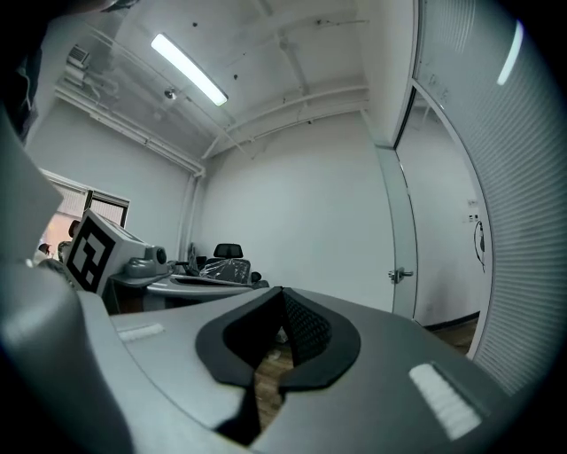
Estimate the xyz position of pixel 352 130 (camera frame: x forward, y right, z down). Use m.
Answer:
(1.628, 1.011, -1.401)

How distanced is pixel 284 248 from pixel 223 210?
1366 millimetres

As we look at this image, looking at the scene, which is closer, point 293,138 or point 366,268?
point 366,268

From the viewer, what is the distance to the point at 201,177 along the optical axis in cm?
249.0

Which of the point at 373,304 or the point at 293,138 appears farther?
the point at 293,138

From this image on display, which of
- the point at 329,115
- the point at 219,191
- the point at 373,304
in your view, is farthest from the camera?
the point at 219,191

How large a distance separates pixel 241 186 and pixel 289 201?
977mm

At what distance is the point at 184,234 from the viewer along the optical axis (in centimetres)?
220.1

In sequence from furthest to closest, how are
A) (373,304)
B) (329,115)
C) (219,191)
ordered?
1. (219,191)
2. (329,115)
3. (373,304)

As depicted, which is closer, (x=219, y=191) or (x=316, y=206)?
(x=316, y=206)

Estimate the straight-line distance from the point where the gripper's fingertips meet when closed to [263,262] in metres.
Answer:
1.759

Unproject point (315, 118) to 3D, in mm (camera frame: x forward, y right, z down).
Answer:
(1744, 494, -1666)

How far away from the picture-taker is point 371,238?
1.320 metres

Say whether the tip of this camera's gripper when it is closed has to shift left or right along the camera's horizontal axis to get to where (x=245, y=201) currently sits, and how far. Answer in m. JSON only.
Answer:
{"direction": "left", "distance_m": 0.616}

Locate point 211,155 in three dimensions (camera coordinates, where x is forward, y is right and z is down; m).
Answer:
(2.594, -1.634, -1.554)

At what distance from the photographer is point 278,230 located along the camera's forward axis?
1.781 m

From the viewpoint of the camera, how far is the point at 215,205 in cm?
239.7

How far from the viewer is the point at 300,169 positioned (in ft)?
6.006

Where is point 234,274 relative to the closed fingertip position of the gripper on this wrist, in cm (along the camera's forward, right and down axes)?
(116.8, -50.1, 45.2)

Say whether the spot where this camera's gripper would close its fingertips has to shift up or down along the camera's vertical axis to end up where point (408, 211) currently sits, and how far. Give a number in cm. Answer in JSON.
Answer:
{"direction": "up", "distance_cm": 18.6}

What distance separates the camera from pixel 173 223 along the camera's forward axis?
2.034 metres

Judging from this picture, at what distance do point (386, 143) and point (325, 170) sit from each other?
839 mm

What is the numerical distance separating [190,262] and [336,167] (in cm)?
270.5

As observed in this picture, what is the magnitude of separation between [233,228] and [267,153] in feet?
4.570

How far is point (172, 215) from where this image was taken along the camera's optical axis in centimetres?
202.7

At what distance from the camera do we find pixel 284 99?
1.612 meters

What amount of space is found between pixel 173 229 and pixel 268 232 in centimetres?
181.1
